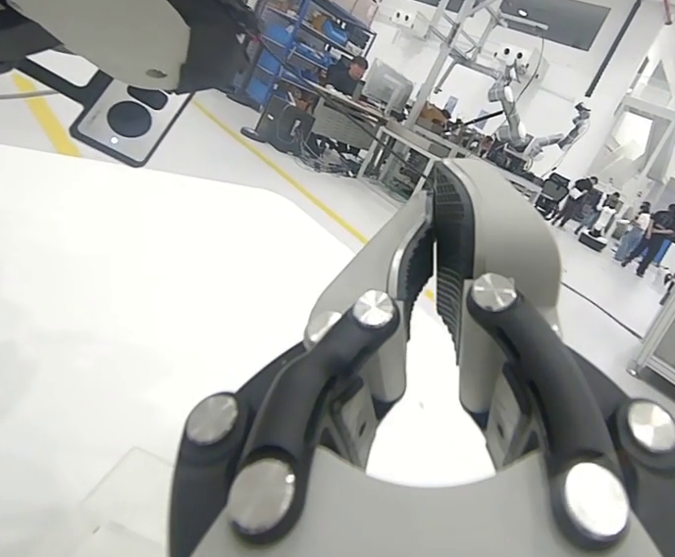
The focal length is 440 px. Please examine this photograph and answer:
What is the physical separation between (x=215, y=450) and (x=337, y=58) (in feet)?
15.132

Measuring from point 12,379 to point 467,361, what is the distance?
0.340 metres

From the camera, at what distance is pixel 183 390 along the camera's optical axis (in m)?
0.383

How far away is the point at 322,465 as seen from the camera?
72 mm

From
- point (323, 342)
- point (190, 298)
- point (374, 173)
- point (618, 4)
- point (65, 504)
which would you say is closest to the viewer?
point (323, 342)

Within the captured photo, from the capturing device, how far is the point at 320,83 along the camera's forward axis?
408.8 cm

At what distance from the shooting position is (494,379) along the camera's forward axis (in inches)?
3.35

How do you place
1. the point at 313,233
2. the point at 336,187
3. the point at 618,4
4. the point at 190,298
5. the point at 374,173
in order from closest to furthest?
1. the point at 190,298
2. the point at 313,233
3. the point at 336,187
4. the point at 374,173
5. the point at 618,4

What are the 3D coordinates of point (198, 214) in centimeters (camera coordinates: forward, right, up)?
(64.3, -18.3, 9.5)

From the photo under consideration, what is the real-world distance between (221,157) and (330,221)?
35.94 inches

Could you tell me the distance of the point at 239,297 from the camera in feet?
1.694

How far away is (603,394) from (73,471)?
1.016 ft

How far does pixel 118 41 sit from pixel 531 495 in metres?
0.160

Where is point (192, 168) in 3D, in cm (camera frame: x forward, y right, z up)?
(279.5, -84.9, 69.5)

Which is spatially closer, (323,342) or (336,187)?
(323,342)

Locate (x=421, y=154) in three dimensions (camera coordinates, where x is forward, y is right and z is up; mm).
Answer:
(4061, 817, 1216)

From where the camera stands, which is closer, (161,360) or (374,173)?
(161,360)

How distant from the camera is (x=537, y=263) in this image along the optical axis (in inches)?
3.60

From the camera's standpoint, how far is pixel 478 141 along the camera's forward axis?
3962 mm

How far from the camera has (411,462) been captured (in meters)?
0.402

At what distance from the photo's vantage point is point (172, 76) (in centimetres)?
15.4

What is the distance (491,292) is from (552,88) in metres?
6.943

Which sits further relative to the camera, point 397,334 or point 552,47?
point 552,47
